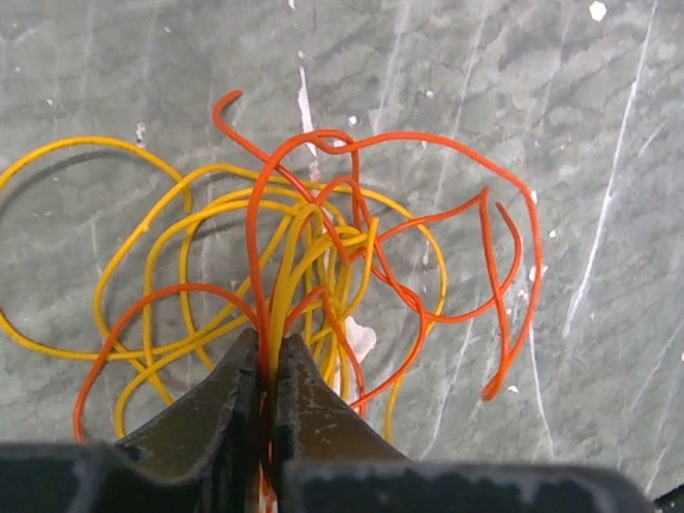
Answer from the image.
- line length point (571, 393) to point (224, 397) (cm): 19.7
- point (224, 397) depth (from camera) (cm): 9.7
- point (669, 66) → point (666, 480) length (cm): 19.2
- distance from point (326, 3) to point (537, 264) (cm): 12.2
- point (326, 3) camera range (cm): 17.4
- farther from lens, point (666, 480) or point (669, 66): point (666, 480)
